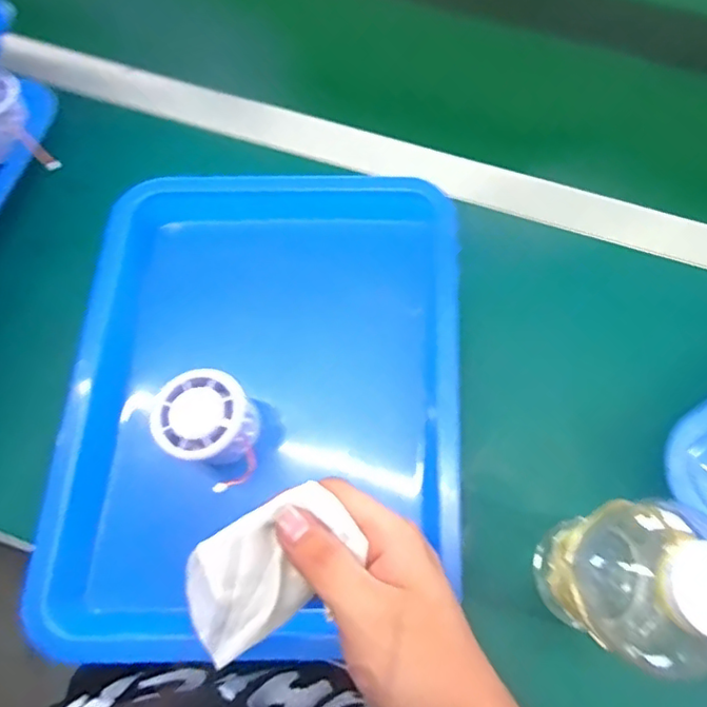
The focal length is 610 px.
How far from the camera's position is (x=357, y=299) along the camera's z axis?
0.514 m

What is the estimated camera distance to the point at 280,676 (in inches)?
16.16

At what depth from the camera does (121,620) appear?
0.446 metres

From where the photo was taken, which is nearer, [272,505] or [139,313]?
[272,505]

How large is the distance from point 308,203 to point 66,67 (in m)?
0.298

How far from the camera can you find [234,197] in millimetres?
505

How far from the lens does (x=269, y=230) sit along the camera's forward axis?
51.6 centimetres

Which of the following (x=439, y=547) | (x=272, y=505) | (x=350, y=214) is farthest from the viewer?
(x=350, y=214)

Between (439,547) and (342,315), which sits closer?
(439,547)

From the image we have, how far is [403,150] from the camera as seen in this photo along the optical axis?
52.4 centimetres

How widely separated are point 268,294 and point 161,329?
0.085 m

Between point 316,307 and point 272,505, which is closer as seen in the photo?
point 272,505

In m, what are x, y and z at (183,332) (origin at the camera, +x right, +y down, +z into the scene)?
(-0.131, -0.020, 0.511)

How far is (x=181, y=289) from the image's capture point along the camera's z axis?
51.2 centimetres

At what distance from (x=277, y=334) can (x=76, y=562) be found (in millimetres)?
203

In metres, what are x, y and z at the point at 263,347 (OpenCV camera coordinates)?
(-0.070, -0.008, 0.515)

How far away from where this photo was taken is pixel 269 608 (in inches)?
13.58

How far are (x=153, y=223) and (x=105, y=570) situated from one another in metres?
0.252

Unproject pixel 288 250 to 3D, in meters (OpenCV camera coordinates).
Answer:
(-0.052, -0.089, 0.519)

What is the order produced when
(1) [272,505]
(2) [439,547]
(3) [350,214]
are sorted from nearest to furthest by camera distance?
(1) [272,505]
(2) [439,547]
(3) [350,214]

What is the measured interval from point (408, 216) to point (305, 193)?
0.284ft

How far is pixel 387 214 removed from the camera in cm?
49.7

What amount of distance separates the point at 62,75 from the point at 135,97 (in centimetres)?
6.6
